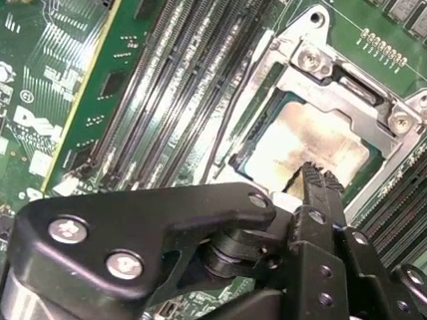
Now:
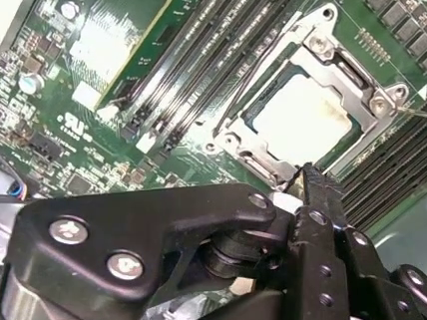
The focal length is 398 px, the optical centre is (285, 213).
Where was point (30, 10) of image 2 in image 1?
out of view
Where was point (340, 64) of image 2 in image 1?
[343, 80]
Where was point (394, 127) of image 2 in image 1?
[423, 144]
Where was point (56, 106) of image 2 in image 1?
[14, 182]
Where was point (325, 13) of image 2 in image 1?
[313, 18]
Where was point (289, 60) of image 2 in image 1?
[277, 86]
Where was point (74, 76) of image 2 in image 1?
[25, 146]
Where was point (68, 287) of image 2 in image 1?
on the gripper
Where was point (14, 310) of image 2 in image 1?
on the gripper
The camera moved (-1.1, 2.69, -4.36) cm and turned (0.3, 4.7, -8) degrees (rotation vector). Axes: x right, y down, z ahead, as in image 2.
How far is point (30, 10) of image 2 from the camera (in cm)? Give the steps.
Same point in image 1: out of view, so can't triangulate
Depth by eye ≈ 18.8 cm
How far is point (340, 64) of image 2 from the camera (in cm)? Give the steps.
Same point in image 1: (343, 80)
Lens distortion: small
With the camera's turn undone = (343, 80) rotated by (-0.3, -4.7, 8) degrees = (328, 91)
Shift in y = 91 - 64 = 27 px
Pixels from centre = 91 - 213 = -122 px
Depth = (focal length × move down - pixels from centre × move ahead) / shift = (398 × 2.69 - (-122) × (-4.36)) / 27 = (1070.62 - 531.92) / 27 = 538.7 / 27 = 20.0 cm
